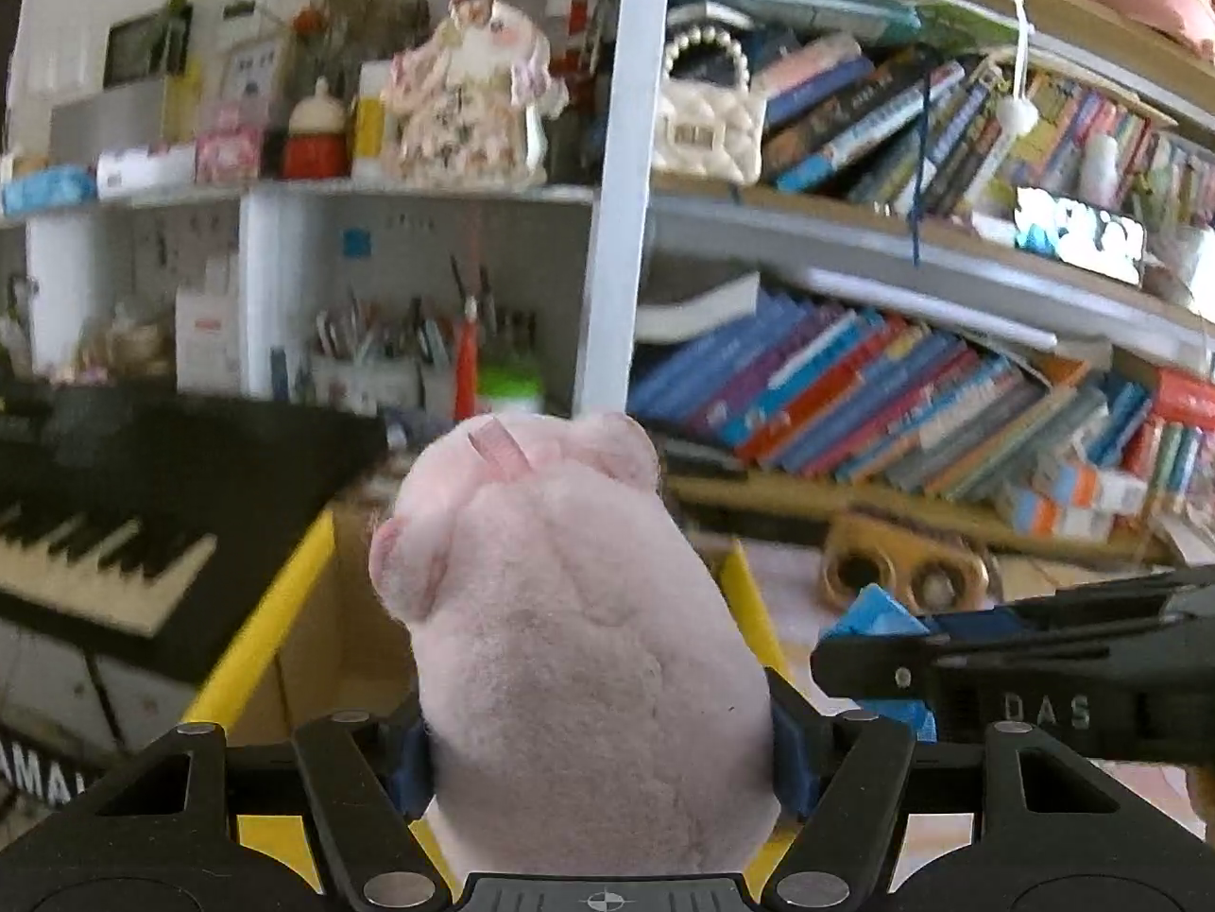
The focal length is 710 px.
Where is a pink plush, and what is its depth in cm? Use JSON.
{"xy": [578, 645], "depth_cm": 10.5}
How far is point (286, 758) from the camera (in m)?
0.09
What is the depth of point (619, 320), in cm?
60.2
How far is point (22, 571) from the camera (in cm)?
43.4
